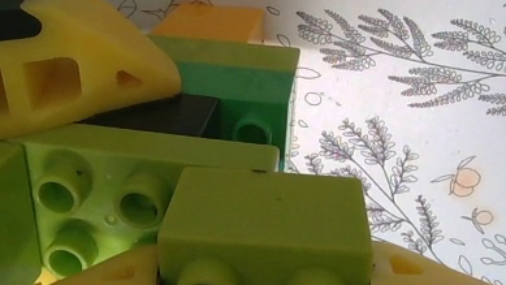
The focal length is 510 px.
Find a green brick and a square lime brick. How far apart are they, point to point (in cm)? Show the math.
Green brick: at (267, 253), depth ≈ 7.4 cm
Square lime brick: at (102, 180), depth ≈ 9.6 cm
Difference across the image ≈ 3.1 cm
Depth difference = 9.6 - 7.4 = 2.2 cm
Straight-line distance = sqrt(difference across the image^2 + depth difference^2) = sqrt(3.1^2 + 2.2^2) = 3.8 cm
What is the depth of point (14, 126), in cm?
9.6
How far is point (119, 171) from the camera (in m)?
0.10
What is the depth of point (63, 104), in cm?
10.1
